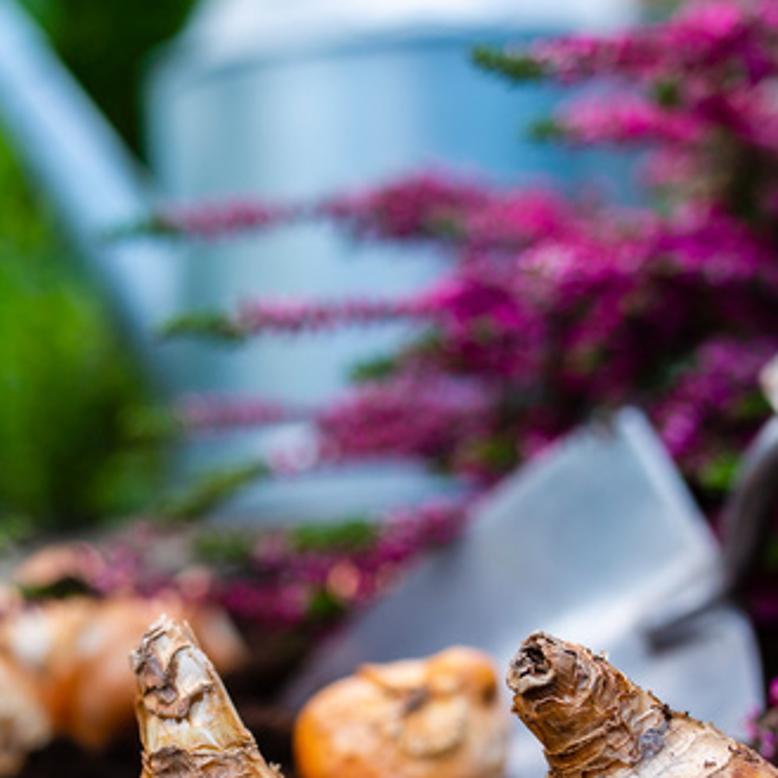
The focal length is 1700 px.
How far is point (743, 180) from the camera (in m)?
0.549
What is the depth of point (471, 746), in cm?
42.3
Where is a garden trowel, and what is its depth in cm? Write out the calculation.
Pixel: (568, 585)
Endpoints: (289, 684), (720, 566)
Apparent span = sqrt((720 - 289)**2 + (684 - 566)**2) = 447 px
Real span ~ 13.0 cm
Depth = focal length * real span / apparent span = 1700 * 13.0 / 447 = 49.4 cm
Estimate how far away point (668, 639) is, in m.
0.465
